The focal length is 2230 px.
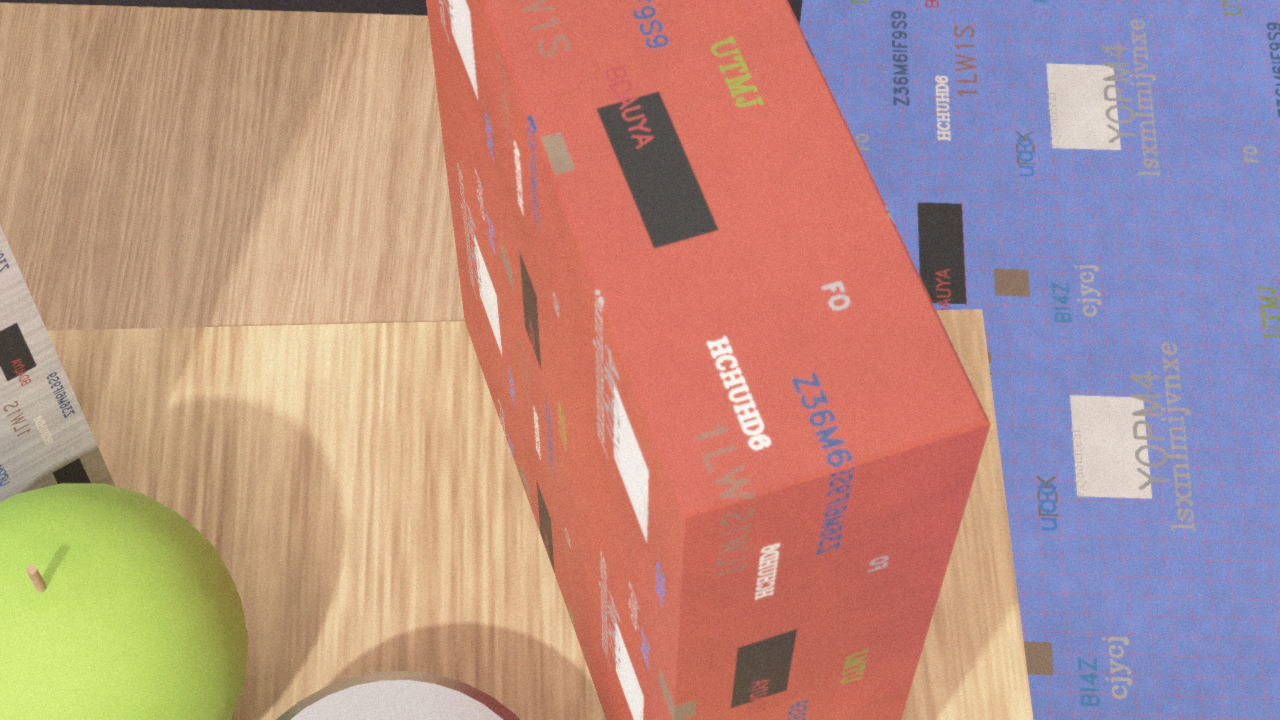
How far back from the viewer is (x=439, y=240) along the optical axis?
66.6cm

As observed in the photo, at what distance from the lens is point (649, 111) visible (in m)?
0.423

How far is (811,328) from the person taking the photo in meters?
0.400

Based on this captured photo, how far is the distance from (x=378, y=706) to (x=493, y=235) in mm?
123

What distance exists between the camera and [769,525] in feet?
1.300

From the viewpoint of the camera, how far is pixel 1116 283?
1.440 meters

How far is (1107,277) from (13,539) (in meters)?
1.022

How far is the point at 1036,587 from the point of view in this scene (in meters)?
1.333

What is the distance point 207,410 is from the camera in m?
0.635

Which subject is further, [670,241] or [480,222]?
[480,222]

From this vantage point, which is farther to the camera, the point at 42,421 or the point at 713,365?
the point at 42,421

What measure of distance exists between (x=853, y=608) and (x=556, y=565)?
0.546 ft

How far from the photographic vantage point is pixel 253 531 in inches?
24.26

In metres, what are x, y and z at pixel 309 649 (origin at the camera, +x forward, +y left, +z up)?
(0.599, 0.089, -0.078)

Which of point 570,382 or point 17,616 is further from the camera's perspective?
point 17,616

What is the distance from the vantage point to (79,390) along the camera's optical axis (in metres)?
0.638

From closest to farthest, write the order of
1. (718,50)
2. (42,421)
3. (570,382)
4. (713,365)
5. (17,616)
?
(713,365) < (718,50) < (570,382) < (17,616) < (42,421)

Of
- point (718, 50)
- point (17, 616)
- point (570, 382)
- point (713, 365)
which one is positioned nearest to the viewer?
point (713, 365)

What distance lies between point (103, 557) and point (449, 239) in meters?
0.175

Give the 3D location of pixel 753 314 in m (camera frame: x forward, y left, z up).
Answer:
(0.401, -0.020, 0.008)

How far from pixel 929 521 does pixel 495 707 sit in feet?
0.566

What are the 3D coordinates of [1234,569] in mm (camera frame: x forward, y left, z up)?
(1340, -357, -126)

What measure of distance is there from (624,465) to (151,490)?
23.4 centimetres
